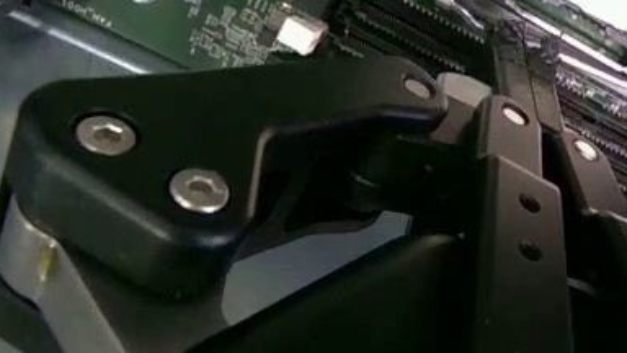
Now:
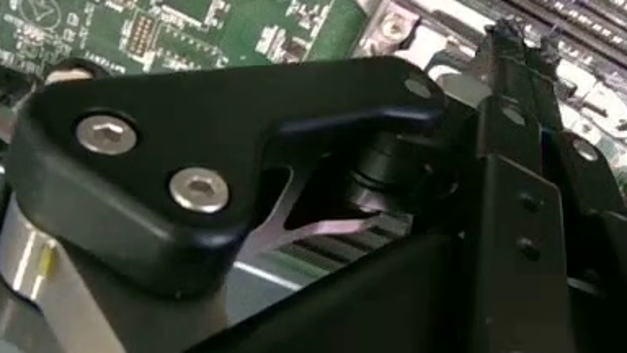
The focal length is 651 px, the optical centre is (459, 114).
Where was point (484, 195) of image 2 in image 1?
on the gripper
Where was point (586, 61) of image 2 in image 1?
out of view
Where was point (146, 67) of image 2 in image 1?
out of view
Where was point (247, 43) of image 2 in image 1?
out of view
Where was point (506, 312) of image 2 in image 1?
on the gripper
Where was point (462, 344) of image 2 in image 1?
on the gripper
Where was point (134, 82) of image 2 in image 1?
on the gripper
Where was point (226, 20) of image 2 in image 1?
out of view
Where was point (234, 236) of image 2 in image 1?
on the gripper
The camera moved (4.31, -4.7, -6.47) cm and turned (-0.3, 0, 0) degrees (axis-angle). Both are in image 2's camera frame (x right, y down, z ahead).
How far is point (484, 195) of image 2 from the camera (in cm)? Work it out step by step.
Match in image 1: it moves with the camera, so can't triangulate
Estimated depth ≈ 8.9 cm
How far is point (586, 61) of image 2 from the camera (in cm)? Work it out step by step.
Match in image 1: out of view, so can't triangulate
Estimated depth ≈ 20.2 cm
